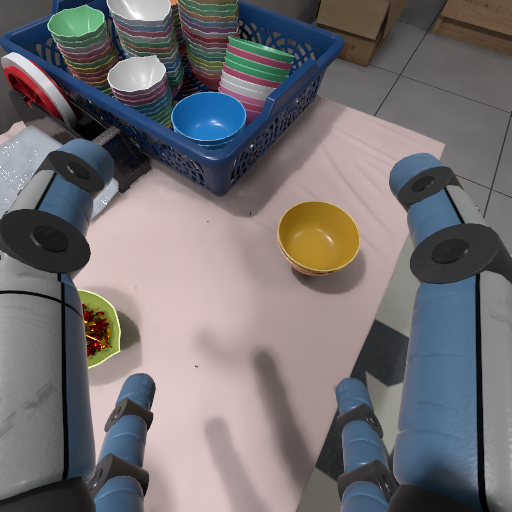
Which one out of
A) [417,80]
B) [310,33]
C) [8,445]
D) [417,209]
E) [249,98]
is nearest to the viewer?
[8,445]

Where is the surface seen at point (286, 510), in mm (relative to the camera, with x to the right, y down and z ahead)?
(24, 203, 225)

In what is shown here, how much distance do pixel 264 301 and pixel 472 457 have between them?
0.879ft

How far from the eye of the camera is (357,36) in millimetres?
1012

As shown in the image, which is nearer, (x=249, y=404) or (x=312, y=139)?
(x=249, y=404)

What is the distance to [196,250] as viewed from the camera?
330 mm

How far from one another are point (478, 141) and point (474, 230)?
113.4 cm

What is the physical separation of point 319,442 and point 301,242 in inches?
7.64

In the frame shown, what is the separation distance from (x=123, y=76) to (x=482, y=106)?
3.903ft

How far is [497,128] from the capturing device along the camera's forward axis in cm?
93.6

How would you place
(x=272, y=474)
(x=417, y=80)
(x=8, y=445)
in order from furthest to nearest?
(x=417, y=80) > (x=272, y=474) > (x=8, y=445)

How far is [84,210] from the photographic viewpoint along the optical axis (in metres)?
0.077

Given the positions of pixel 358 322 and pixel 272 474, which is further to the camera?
pixel 358 322

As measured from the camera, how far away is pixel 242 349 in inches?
11.03

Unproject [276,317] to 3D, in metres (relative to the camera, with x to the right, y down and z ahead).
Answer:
(0.022, 0.065, 0.296)

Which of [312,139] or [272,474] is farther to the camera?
[312,139]

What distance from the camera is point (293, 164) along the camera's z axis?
0.398 m

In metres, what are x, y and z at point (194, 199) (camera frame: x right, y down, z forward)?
(-0.079, -0.073, 0.363)

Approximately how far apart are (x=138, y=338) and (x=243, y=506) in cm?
16.9

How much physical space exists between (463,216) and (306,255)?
24.8 cm

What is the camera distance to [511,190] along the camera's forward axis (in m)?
0.812

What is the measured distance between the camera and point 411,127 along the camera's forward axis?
92.5 centimetres

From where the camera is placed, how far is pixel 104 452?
11.6 cm
